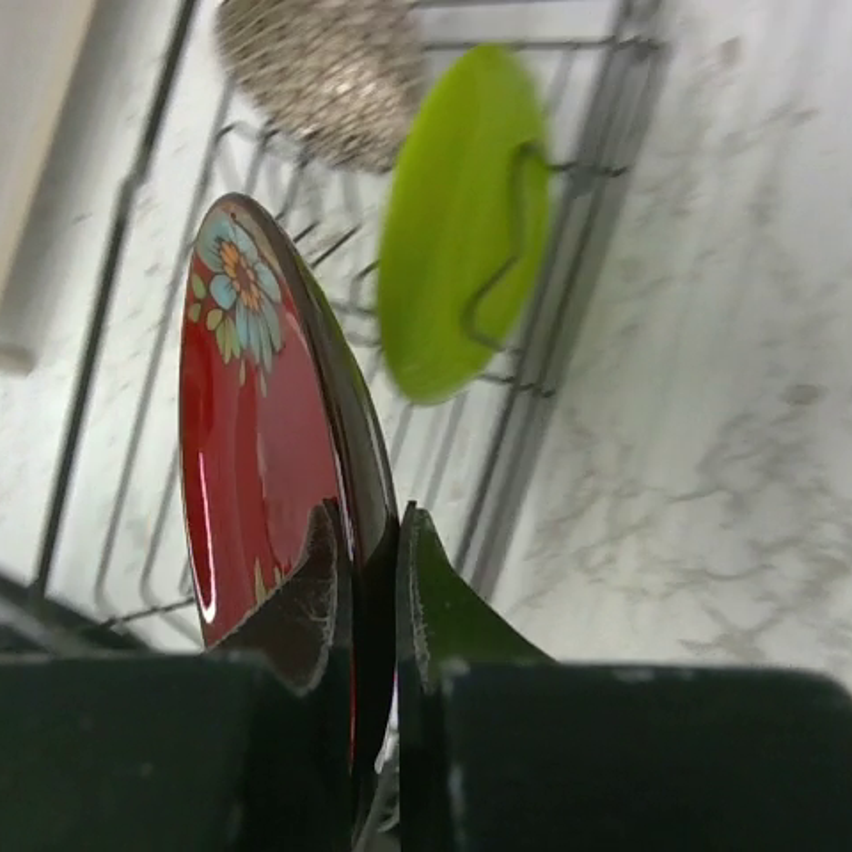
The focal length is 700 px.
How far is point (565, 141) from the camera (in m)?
0.360
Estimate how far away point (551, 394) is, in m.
0.352
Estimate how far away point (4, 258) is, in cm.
57.3
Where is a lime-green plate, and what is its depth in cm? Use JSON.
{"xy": [460, 217], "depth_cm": 25.7}
